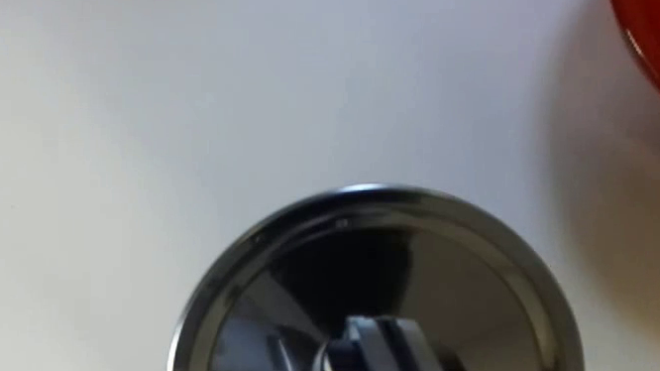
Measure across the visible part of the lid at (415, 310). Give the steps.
Real size ≈ 9.9 cm
Endpoints: (177, 327), (565, 300)
Apparent size = sqrt((565 - 177)^2 + (327 - 300)^2) = 389 px
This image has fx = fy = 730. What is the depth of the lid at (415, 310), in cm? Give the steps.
Distance from the camera = focal length * real size / apparent size = 730 * 9.9 / 389 = 18.6 cm
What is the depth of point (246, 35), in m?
0.290
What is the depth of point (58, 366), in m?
0.302
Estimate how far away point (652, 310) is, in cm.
27.7
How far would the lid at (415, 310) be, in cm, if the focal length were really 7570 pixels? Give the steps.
Distance from the camera = focal length * real size / apparent size = 7570 * 9.9 / 389 = 192.7 cm
